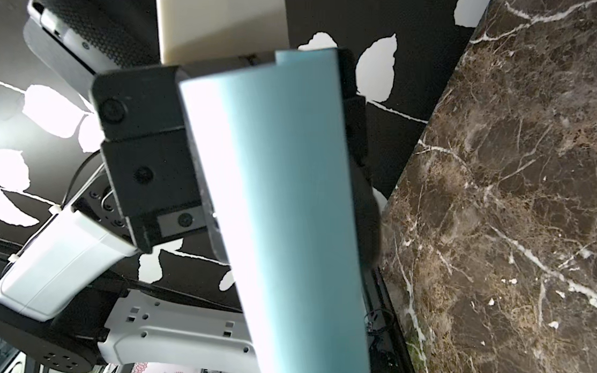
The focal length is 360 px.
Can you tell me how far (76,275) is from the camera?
1.057 feet

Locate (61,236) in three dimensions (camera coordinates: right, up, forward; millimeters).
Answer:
(-186, -37, 301)

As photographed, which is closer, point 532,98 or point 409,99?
point 532,98

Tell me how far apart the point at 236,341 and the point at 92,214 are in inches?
7.60

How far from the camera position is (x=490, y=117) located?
42.7 cm

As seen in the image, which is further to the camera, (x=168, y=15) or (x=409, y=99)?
(x=409, y=99)

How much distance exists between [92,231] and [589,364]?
14.69 inches

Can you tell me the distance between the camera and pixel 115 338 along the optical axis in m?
0.39

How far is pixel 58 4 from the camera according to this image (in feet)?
0.58

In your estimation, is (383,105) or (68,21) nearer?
(68,21)

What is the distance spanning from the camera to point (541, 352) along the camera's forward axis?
0.880 feet

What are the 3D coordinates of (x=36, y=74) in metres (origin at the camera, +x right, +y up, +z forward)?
(-0.420, 0.168, 0.615)

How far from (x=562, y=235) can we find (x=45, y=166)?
0.78m

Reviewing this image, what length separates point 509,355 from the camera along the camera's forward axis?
0.971ft

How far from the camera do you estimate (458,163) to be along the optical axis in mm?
463

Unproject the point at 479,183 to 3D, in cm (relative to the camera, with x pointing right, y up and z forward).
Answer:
(21.4, 0.4, 40.7)

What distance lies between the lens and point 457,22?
578mm

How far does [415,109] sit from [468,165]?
0.22 meters

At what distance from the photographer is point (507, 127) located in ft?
1.27

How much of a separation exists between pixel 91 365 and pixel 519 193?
46.2 centimetres

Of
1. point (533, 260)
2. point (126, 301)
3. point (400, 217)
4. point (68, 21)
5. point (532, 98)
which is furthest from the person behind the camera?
point (400, 217)

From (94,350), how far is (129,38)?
1.086 ft

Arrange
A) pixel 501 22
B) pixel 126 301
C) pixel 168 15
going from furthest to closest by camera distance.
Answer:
pixel 501 22, pixel 126 301, pixel 168 15
